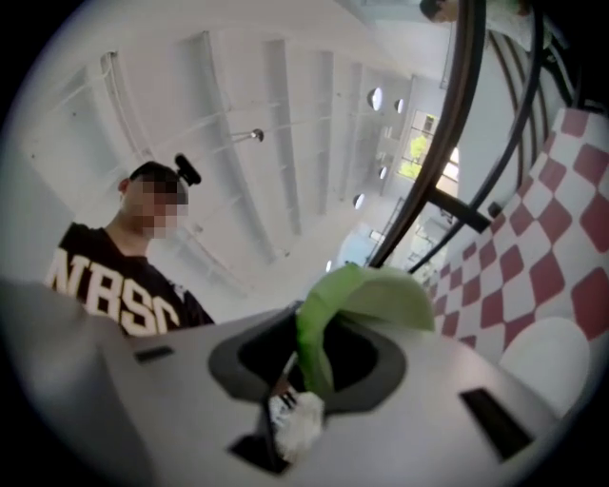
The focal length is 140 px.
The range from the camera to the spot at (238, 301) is 3.89 m.
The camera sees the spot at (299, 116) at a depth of 2.78 m.
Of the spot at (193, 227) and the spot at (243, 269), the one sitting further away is the spot at (243, 269).
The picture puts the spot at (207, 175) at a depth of 2.06 m.
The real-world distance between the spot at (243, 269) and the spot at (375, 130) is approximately 7.23 m.
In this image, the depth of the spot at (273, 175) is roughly 3.30 m.
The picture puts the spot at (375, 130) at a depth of 4.85 m.
